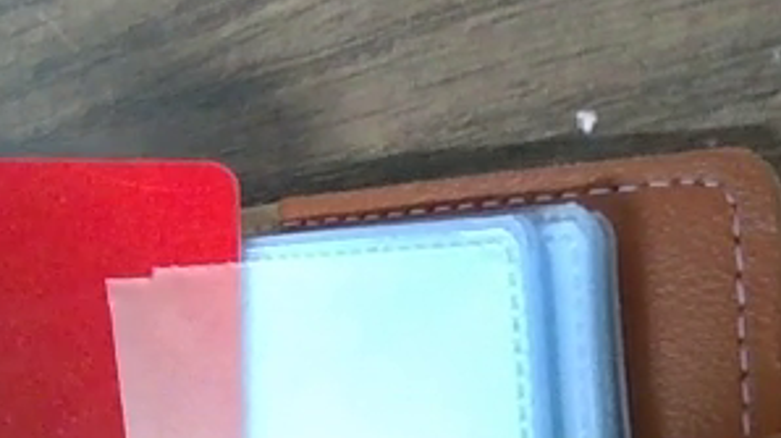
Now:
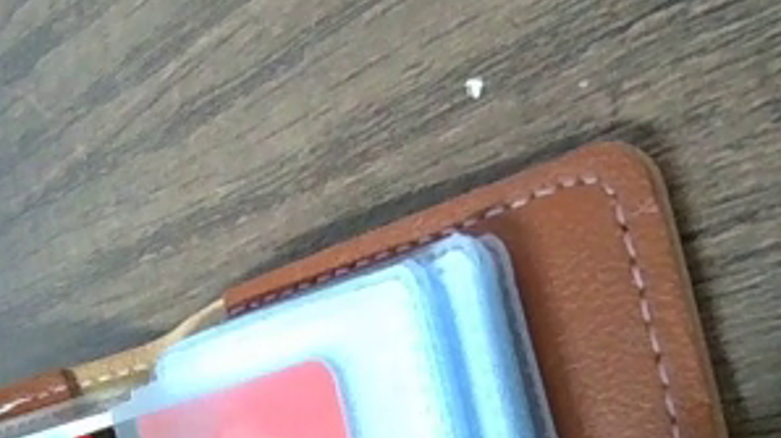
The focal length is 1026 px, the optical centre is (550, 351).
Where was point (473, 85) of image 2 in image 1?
[585, 118]
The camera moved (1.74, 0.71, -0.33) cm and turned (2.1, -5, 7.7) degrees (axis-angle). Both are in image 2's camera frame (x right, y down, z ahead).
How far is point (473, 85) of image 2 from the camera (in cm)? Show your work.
Same point in image 1: (585, 118)
Lens distortion: small
Without the rotation = (585, 118) rotated by (-2.1, 5, -7.7) degrees = (645, 147)
Disparity in x = 645 - 473 = 172 px
Pixels from centre = 645 - 550 = 95 px
Depth = (focal length · move right - pixels from centre · move ahead) / disparity = (1026 · 1.74 - 95 · (-0.33)) / 172 = (1785.24 - (-31.35)) / 172 = 1816.59 / 172 = 10.6 cm
